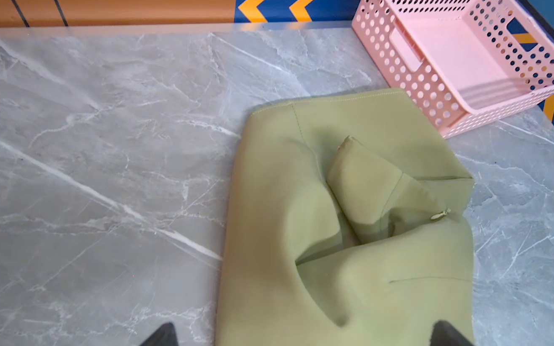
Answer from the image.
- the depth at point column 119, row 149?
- 289 mm
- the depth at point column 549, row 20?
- 521 mm
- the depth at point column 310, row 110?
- 348 mm
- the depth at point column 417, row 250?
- 244 mm
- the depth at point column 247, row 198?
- 254 mm
